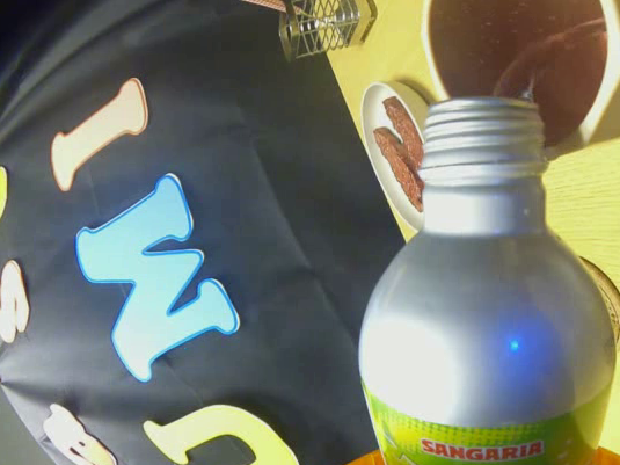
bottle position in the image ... column 487, row 353
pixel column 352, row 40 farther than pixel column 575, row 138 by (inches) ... 15.5
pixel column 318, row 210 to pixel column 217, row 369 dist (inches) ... 15.1
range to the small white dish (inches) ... 19.9
